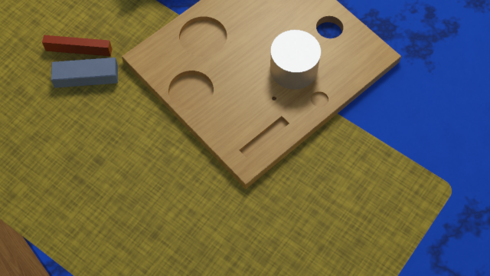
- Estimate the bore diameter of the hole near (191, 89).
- 0.05 m
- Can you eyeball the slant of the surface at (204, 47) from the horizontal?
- 0 deg
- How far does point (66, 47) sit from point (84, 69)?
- 0.04 m
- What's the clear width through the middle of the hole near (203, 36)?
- 0.05 m
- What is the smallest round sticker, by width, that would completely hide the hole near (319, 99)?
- 0.02 m
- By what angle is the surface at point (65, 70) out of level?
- 0 deg
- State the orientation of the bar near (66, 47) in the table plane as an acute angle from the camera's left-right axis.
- 5 deg
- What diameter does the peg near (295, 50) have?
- 0.05 m
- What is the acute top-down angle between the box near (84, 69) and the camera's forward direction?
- 85 deg
